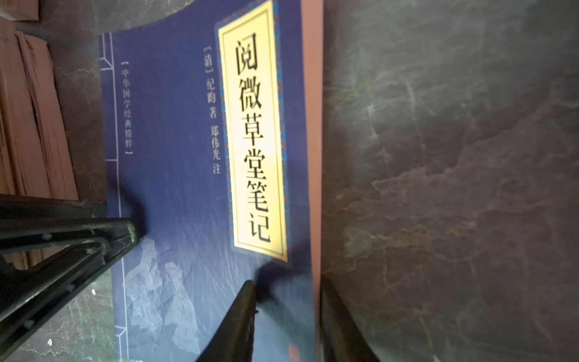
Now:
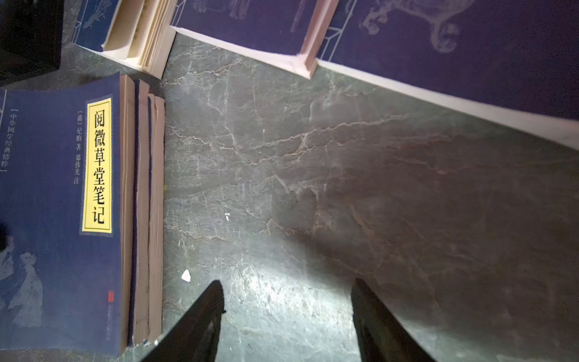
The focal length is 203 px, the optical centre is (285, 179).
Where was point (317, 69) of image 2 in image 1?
out of view
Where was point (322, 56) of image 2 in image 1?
out of view
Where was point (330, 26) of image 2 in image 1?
out of view
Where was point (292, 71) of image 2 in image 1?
out of view
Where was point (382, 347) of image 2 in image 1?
on the gripper
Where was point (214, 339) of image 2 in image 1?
on the gripper
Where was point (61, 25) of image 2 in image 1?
out of view
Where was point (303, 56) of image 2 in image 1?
out of view
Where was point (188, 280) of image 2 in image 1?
hidden
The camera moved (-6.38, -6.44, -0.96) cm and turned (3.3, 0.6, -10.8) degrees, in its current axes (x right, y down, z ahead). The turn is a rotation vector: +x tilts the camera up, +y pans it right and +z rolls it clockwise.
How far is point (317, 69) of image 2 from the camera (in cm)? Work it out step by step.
Match in image 1: out of view, so can't triangulate
Estimated depth ≈ 13.4 cm
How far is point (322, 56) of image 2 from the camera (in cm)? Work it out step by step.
Match in image 1: out of view, so can't triangulate
Estimated depth ≈ 12.4 cm
